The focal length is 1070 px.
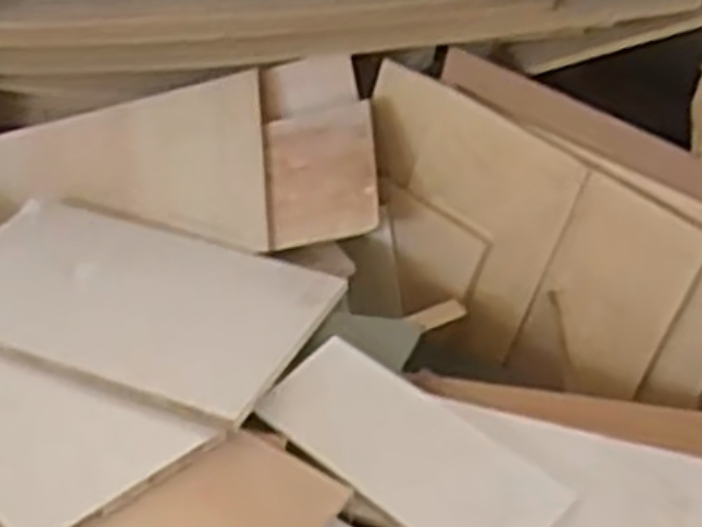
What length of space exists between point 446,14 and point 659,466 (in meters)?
0.742

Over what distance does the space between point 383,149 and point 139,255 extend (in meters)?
0.392

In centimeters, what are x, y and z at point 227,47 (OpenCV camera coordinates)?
(-20.0, -35.0, 173.3)

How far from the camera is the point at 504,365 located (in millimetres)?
1469

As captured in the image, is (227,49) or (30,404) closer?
(30,404)

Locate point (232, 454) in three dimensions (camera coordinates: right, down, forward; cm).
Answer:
(-13.6, 21.8, 121.2)

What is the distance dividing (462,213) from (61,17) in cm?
72.9

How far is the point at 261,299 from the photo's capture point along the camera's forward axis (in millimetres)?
1409

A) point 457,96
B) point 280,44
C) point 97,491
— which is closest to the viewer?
point 97,491

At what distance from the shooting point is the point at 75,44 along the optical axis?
67.85 inches

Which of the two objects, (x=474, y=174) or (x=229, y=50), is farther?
(x=229, y=50)

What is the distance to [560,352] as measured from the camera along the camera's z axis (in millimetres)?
1425

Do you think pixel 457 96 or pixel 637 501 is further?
pixel 457 96

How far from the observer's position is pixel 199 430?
1.224 meters

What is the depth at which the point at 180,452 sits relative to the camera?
1197 mm

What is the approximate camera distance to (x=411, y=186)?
60.66 inches

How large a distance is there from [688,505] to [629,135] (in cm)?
45.7

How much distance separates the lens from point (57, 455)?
1179 mm

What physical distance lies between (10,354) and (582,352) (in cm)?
73.3

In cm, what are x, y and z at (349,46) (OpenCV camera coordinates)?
(-0.3, -33.5, 165.2)

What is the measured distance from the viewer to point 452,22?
61.57 inches

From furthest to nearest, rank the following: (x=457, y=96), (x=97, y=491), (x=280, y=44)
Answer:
1. (x=280, y=44)
2. (x=457, y=96)
3. (x=97, y=491)

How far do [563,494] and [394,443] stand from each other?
197mm
